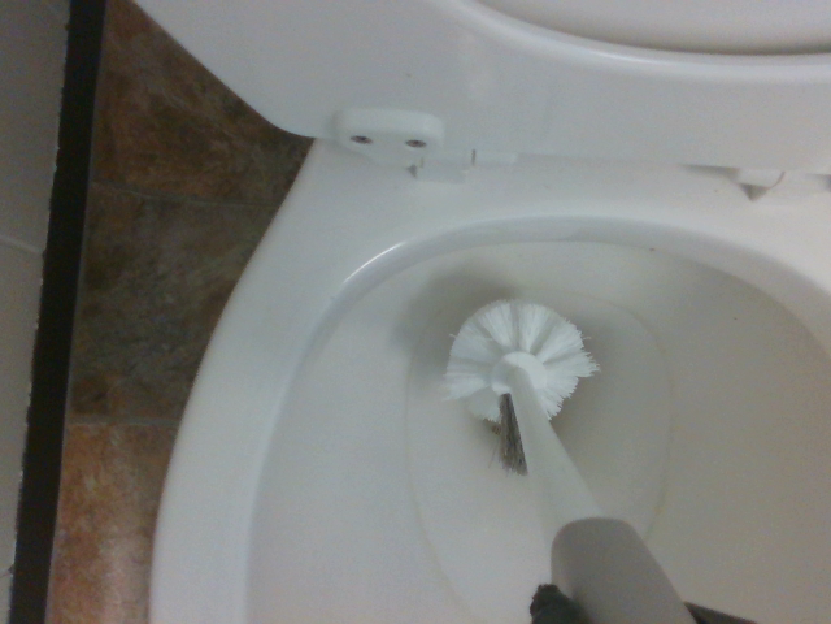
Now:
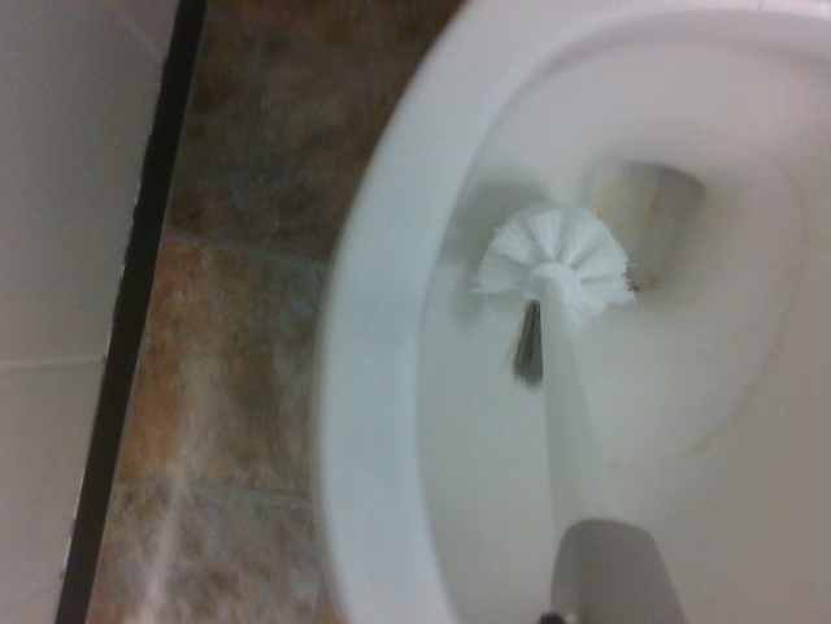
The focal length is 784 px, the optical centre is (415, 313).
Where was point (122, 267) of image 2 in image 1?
[20, 469]
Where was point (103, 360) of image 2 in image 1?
[10, 569]
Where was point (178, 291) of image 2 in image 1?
[90, 475]
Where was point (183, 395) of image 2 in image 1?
[106, 582]
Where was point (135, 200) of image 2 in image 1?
[27, 399]
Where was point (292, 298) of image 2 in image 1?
hidden
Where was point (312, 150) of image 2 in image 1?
[214, 310]
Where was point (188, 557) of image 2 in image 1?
out of view
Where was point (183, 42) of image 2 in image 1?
[65, 229]
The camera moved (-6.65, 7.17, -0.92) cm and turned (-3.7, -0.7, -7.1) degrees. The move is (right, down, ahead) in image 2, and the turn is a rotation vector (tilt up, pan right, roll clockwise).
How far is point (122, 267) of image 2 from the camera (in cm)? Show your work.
Same point in image 1: (20, 469)
Lens distortion: small
Without the rotation = (20, 469) rotated by (3.7, 0.7, 7.1) degrees = (22, 368)
Parallax in y = 368 - 267 = 101 px
Pixels from centre = 368 - 313 = 55 px
Depth = (focal length * move down - pixels from centre * move ahead) / parallax = (784 * 7.17 - 55 * (-0.92)) / 101 = (5621.28 - (-50.6)) / 101 = 5671.88 / 101 = 56.2 cm
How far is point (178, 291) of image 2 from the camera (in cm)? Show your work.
Same point in image 1: (90, 475)
Lens distortion: small
Without the rotation = (90, 475) rotated by (3.7, 0.7, 7.1) degrees = (90, 382)
Parallax in y = 382 - 291 = 91 px
Pixels from centre = 382 - 313 = 69 px
Depth = (focal length * move down - pixels from centre * move ahead) / parallax = (784 * 7.17 - 69 * (-0.92)) / 91 = (5621.28 - (-63.48)) / 91 = 5684.76 / 91 = 62.5 cm
